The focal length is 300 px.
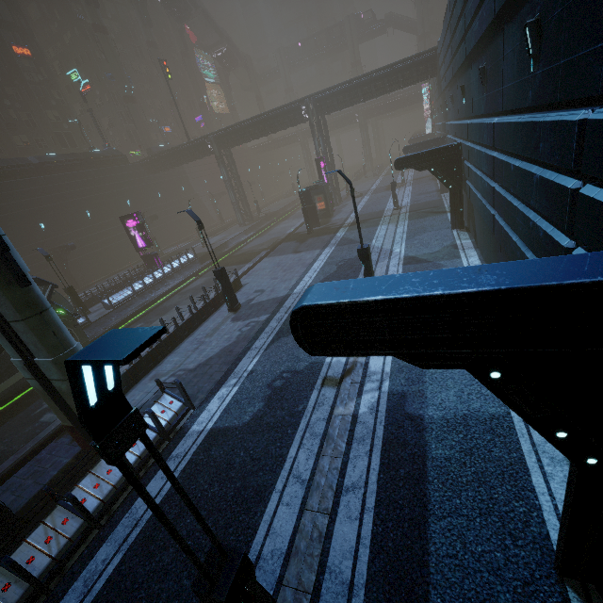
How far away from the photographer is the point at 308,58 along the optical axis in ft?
232

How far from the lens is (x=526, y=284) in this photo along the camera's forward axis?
2537 millimetres

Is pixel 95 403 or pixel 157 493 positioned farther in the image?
pixel 157 493

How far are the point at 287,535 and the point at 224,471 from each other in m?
2.37

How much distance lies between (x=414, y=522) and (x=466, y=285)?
507cm

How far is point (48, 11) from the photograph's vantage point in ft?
154

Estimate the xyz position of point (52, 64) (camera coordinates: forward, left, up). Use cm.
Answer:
(4956, 4097, 3895)

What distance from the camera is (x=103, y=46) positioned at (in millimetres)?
44562

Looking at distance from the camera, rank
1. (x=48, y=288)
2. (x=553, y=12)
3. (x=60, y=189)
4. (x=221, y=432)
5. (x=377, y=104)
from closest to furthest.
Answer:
(x=553, y=12) < (x=221, y=432) < (x=48, y=288) < (x=60, y=189) < (x=377, y=104)

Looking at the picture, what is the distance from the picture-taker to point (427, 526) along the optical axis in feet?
17.8

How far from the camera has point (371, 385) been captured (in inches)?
349

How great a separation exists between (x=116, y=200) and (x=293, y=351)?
132 feet

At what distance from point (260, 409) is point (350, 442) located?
10.1 feet

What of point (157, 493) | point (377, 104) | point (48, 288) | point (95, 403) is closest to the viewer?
point (95, 403)

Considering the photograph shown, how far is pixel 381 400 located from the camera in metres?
8.28

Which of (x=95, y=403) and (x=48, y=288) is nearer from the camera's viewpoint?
(x=95, y=403)

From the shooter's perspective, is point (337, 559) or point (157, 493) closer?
point (337, 559)

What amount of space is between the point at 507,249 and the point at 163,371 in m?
13.3

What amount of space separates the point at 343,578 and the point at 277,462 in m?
2.76

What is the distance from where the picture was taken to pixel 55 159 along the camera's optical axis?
1339 inches

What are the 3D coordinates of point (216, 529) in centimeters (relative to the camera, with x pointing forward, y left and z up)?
(635, 180, -481)

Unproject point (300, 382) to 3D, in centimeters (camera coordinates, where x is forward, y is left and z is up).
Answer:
(987, 5, -264)

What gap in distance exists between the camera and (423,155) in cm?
1755
